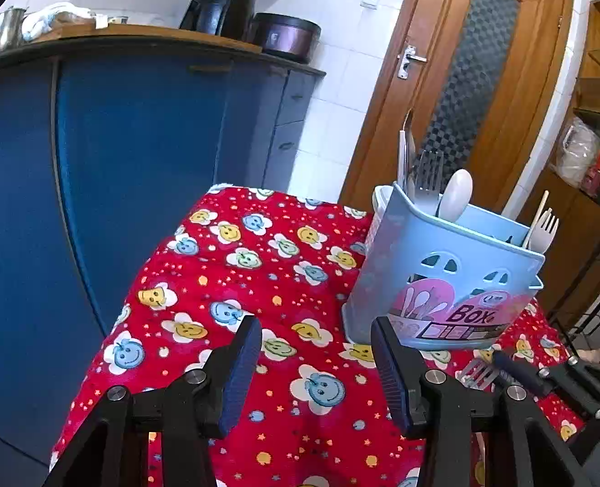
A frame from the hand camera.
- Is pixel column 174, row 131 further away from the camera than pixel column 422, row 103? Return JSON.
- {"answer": false}
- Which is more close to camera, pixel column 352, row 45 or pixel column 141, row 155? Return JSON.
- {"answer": "pixel column 141, row 155"}
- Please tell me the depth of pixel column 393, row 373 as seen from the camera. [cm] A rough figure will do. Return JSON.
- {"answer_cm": 8}
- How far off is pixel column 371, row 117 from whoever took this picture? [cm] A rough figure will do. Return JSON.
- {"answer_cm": 124}
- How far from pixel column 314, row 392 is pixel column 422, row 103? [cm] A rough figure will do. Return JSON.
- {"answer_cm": 134}
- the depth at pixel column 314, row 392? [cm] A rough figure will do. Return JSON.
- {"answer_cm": 18}
